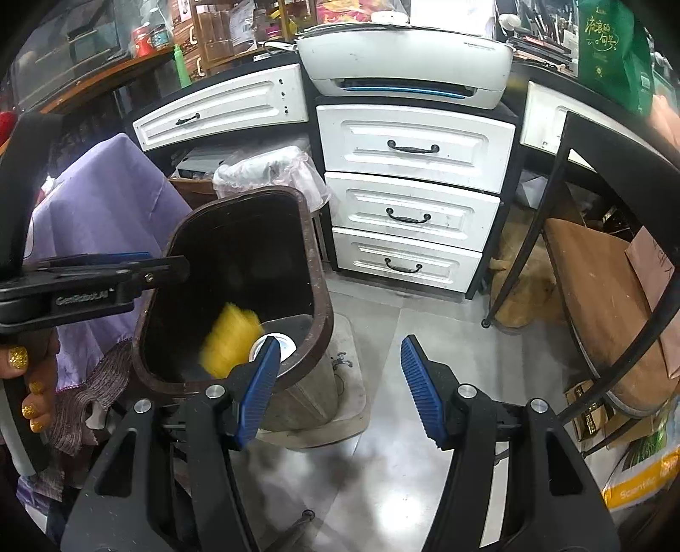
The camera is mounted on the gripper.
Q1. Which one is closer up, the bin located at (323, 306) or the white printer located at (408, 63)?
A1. the bin

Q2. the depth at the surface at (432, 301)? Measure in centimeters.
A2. 83.4 cm

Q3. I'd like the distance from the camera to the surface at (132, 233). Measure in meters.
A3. 0.269 m

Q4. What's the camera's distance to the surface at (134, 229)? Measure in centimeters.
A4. 28.1 cm

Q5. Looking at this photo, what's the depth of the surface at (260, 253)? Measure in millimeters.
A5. 436 mm

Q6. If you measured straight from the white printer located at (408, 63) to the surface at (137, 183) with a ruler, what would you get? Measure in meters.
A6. 0.498 m

